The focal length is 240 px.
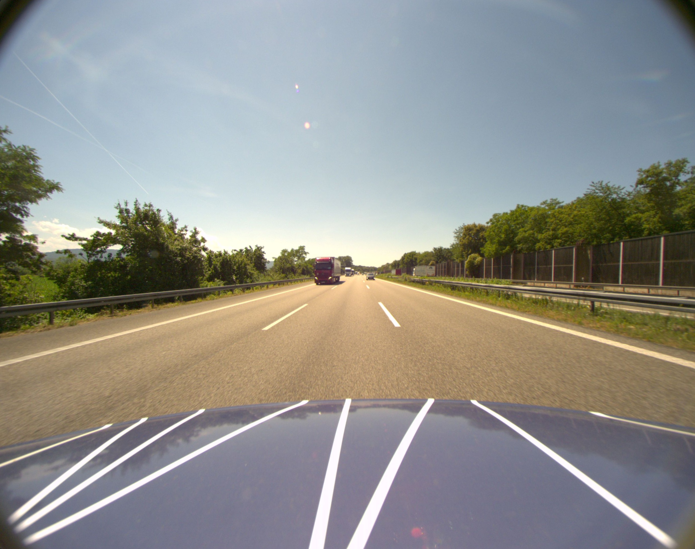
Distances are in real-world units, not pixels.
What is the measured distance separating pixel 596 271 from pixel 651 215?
24.6ft

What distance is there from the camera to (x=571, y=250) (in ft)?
103

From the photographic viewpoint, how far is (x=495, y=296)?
523 inches

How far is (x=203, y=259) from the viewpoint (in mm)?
18702

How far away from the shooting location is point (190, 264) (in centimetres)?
1762

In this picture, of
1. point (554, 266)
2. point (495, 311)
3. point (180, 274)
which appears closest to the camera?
point (495, 311)

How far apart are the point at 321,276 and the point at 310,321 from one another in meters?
25.2

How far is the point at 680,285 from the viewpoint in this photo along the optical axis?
68.3ft

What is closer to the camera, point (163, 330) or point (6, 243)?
point (163, 330)

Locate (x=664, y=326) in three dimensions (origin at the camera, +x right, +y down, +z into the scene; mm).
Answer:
(8573, 1351, 6636)

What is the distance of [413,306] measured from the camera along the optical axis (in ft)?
38.1

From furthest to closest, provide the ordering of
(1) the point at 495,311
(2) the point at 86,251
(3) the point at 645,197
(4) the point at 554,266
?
(4) the point at 554,266
(3) the point at 645,197
(2) the point at 86,251
(1) the point at 495,311

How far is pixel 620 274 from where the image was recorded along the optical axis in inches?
1036

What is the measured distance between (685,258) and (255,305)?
34282 millimetres

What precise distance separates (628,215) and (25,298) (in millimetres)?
50239

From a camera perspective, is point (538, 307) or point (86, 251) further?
point (86, 251)

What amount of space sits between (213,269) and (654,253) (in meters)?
41.8

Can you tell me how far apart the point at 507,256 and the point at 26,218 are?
54.5m

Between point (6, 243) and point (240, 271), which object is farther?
point (240, 271)

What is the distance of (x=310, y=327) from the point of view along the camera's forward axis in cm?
761

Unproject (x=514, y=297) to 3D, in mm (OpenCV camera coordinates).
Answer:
(8399, 1009, 12340)

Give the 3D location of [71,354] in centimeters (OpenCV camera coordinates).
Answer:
(-614, 172, 541)

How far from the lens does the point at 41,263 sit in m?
9.99
